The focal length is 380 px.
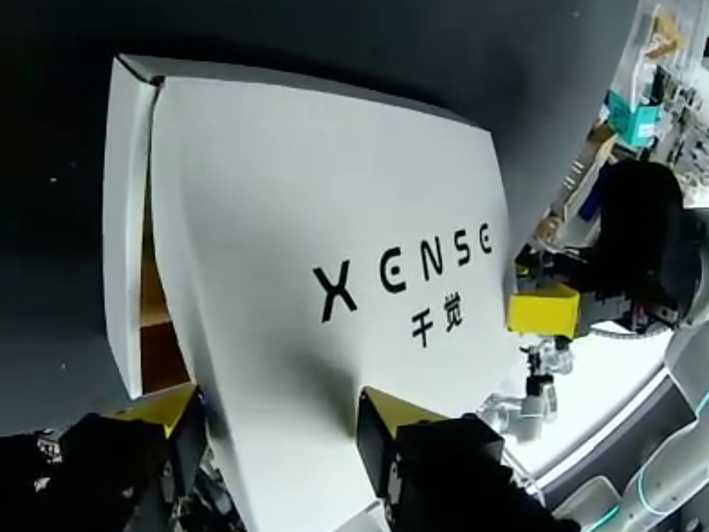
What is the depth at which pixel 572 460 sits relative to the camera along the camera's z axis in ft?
13.850

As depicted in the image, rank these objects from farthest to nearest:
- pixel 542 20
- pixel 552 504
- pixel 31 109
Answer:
pixel 552 504
pixel 542 20
pixel 31 109

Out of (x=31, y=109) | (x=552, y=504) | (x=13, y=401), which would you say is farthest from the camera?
(x=552, y=504)

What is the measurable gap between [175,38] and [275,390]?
0.120m

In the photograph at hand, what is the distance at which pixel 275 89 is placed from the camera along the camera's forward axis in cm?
10.2

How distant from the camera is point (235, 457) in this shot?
0.103 m

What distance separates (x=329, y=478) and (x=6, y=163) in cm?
16.3

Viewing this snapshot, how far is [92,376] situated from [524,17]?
1.249ft

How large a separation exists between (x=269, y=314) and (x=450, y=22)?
18.8 centimetres

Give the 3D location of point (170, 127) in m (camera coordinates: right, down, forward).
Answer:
(-0.045, -0.035, 0.083)

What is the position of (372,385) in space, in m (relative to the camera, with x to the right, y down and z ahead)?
(0.008, 0.045, 0.139)

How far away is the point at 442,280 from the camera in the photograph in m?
0.179

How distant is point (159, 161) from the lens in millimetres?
88

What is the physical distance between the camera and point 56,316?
0.134 m

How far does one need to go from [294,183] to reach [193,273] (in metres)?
0.040

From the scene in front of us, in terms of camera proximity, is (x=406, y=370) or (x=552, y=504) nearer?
(x=406, y=370)

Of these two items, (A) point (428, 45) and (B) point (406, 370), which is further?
(A) point (428, 45)

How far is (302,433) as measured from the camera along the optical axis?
0.383ft

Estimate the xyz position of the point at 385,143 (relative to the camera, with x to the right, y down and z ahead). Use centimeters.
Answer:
(1.3, -4.7, 14.2)

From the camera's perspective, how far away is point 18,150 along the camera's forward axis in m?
0.084

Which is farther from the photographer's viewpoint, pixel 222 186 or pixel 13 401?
pixel 13 401

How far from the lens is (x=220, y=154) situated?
0.300 feet

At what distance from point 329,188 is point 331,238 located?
16 mm
